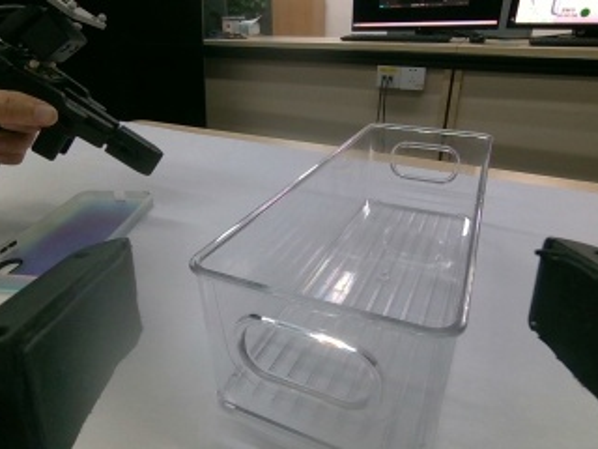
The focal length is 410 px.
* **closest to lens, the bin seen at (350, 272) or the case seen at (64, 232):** the bin
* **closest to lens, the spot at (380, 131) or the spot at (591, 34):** the spot at (380, 131)
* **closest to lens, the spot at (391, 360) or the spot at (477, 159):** the spot at (391, 360)
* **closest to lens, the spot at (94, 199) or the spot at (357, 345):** the spot at (357, 345)
